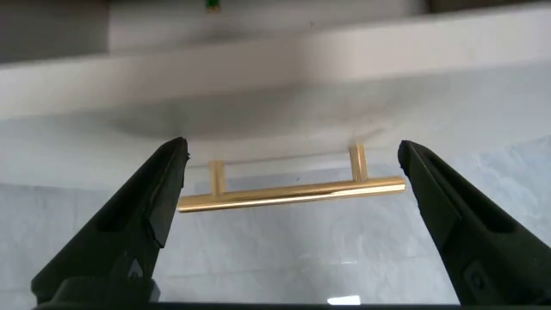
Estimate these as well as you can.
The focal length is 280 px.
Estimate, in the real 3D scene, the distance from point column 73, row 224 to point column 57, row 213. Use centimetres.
5.4 cm.

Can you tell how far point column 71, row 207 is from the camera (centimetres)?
67.7 cm.

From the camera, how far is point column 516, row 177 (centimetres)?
59.9 cm.

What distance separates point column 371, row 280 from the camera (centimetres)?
59.7 cm.

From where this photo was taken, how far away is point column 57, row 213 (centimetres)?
67.7 cm.

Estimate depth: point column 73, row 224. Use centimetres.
66.7 cm.

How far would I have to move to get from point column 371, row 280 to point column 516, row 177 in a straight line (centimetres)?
38.2 cm.

